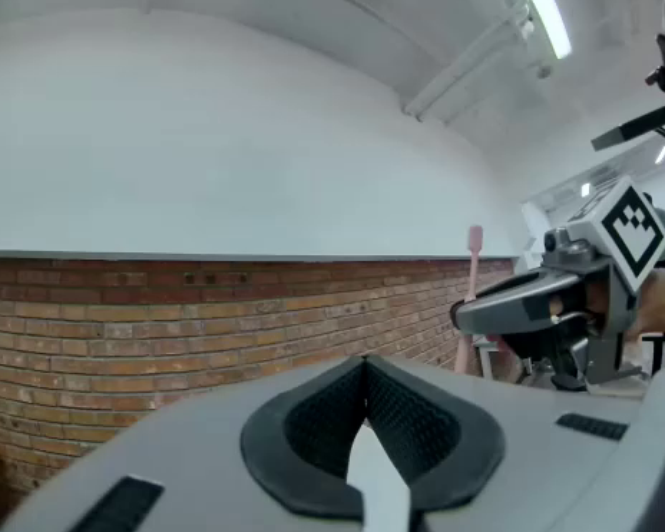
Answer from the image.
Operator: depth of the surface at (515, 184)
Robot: I'd estimate 233.4 cm.
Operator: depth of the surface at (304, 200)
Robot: I'd estimate 85.8 cm.
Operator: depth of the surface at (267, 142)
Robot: I'd estimate 83.7 cm.
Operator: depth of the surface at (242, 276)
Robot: I'd estimate 81.1 cm.
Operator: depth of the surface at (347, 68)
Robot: I'd estimate 131.7 cm.
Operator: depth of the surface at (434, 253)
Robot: I'd estimate 118.8 cm.
